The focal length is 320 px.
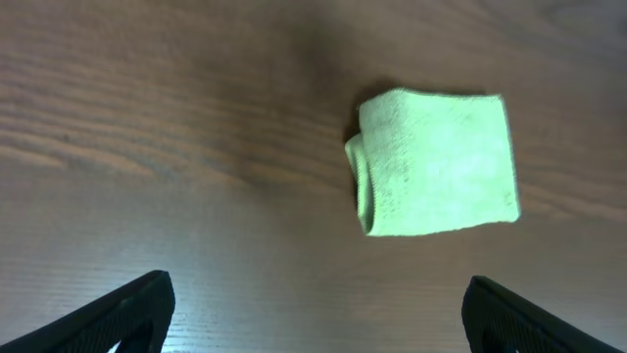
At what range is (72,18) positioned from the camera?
240mm

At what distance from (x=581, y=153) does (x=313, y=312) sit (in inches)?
14.31

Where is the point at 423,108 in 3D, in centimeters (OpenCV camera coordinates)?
(9.4, -6.0, 27.9)

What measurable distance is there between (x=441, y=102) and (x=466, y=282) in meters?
0.179

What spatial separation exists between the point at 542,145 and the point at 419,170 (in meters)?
0.197

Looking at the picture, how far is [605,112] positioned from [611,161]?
62 mm

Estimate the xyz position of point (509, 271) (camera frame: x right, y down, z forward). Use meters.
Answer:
(0.203, 0.099, 0.331)

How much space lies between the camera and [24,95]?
0.227 metres

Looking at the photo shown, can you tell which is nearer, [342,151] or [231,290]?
[231,290]

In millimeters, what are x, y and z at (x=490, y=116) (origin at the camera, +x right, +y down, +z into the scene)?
(166, -58, 302)

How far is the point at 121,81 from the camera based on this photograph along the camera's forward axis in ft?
0.806

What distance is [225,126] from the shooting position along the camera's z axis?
10.40 inches

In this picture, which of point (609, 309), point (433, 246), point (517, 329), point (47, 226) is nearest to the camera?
point (517, 329)

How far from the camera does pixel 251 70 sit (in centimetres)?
27.5

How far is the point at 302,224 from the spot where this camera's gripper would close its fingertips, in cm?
18.0

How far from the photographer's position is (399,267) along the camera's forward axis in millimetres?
296

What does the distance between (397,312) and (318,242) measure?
10.0 cm

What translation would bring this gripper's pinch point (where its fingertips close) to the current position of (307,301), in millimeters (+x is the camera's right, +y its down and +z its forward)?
(-7, 72, 175)

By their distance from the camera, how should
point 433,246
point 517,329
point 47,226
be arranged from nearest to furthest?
point 517,329, point 47,226, point 433,246

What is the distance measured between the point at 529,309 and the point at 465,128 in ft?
0.805

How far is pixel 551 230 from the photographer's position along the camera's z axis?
13.81 inches

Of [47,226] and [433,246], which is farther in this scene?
[433,246]

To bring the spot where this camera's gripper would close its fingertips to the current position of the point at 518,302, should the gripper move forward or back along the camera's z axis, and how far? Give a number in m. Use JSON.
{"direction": "back", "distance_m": 0.021}

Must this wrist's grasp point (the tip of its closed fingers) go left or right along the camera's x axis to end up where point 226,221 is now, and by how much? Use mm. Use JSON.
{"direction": "left", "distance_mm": 71}

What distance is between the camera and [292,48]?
28.7 cm

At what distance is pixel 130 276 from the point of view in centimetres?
23.6

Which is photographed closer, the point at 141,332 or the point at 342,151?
the point at 141,332
